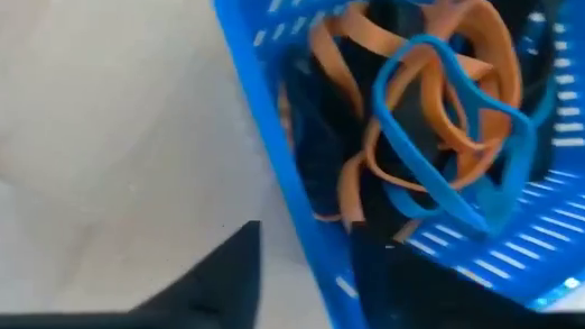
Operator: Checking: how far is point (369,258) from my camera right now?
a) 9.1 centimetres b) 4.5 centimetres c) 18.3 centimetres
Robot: a
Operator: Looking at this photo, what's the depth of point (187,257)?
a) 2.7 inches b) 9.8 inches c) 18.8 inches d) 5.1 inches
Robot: d
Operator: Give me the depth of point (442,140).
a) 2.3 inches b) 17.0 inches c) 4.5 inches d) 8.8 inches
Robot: c
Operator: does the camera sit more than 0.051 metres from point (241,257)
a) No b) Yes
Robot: b
